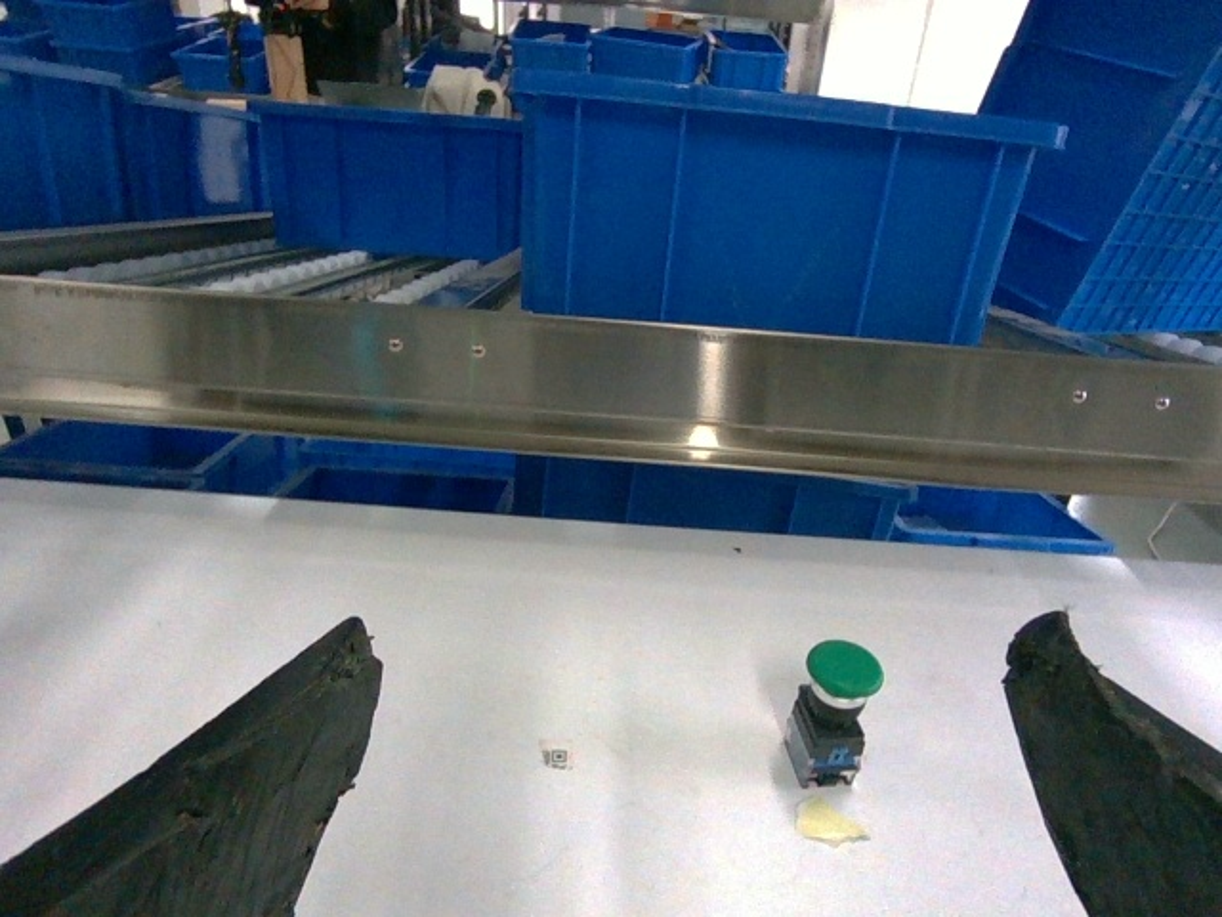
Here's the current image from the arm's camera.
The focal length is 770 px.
the green cap @ (842, 667) width, estimated: 3.6 centimetres
